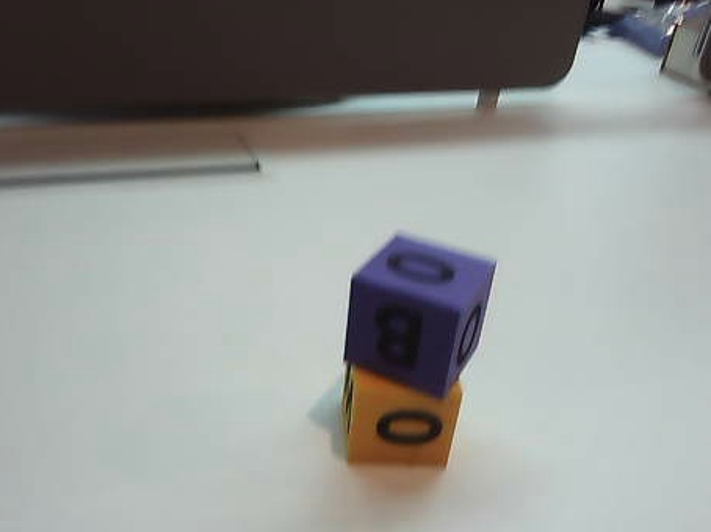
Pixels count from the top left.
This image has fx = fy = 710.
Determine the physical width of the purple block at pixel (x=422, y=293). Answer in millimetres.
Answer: 65 millimetres
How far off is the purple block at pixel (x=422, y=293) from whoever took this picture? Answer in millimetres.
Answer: 303 millimetres
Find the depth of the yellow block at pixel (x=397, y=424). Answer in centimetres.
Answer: 33.6 centimetres
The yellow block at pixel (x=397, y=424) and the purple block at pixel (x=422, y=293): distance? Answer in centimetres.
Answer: 7.0 centimetres
